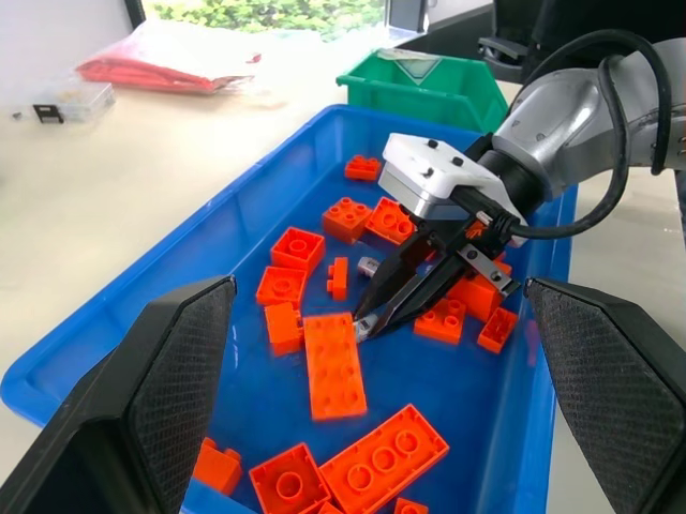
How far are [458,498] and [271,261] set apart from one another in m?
0.192

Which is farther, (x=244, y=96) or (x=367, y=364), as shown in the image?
(x=244, y=96)

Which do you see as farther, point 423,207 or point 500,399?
point 500,399

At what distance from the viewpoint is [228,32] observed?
682 millimetres

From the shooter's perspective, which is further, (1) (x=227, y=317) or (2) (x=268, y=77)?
(2) (x=268, y=77)

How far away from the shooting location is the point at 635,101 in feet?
0.696

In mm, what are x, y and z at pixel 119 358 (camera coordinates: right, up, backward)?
(-33, -15, -63)

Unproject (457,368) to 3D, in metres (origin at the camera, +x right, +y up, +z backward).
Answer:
(0.068, -0.063, -0.249)

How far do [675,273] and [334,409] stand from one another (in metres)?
0.293

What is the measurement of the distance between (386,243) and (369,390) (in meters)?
0.126

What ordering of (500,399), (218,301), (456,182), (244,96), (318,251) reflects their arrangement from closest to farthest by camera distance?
1. (218,301)
2. (456,182)
3. (500,399)
4. (318,251)
5. (244,96)

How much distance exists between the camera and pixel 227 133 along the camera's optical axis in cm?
49.1

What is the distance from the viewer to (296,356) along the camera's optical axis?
25.4 cm

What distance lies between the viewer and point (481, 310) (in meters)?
0.269

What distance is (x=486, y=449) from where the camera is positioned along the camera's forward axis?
21.3 centimetres

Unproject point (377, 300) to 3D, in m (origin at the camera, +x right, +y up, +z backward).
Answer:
(0.023, -0.025, -0.269)

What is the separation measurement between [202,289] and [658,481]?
82 mm

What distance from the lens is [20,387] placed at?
18.0 centimetres

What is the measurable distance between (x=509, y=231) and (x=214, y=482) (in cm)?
17.9

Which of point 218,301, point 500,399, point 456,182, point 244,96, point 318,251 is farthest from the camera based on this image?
point 244,96

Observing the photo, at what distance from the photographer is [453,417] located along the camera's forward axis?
0.227m

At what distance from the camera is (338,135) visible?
409 millimetres

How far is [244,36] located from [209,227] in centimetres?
53.6
